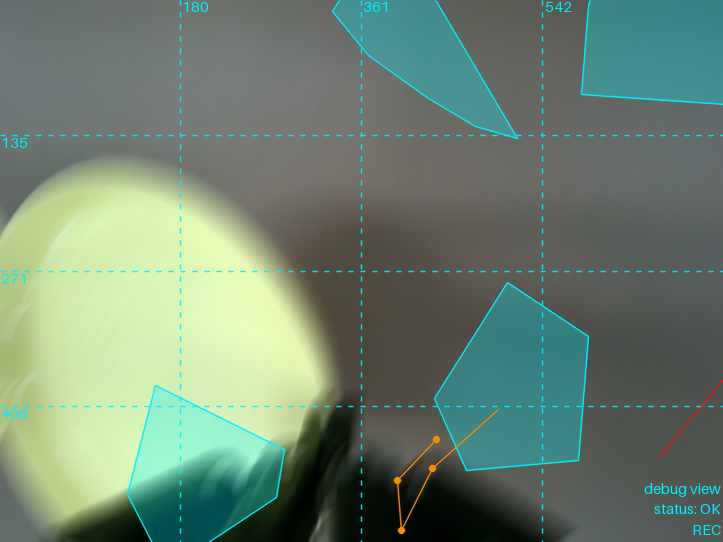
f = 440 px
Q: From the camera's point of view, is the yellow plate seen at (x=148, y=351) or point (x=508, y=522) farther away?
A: The yellow plate seen at (x=148, y=351)
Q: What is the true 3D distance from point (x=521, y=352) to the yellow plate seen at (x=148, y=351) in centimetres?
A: Approx. 28.0 cm
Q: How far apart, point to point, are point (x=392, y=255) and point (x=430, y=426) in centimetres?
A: Approx. 16.0 cm
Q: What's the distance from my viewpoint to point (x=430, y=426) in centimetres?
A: Approx. 38.9 cm
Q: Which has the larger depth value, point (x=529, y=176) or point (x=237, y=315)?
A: Point (x=529, y=176)
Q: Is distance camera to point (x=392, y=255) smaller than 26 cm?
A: No
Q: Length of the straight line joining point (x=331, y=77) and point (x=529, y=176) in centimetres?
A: Approx. 16.2 cm
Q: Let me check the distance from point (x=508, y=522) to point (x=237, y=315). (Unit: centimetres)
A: Approx. 13.1 cm
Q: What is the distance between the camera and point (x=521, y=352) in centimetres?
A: Approx. 36.0 cm
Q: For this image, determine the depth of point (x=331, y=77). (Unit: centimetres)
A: Approx. 31.8 cm
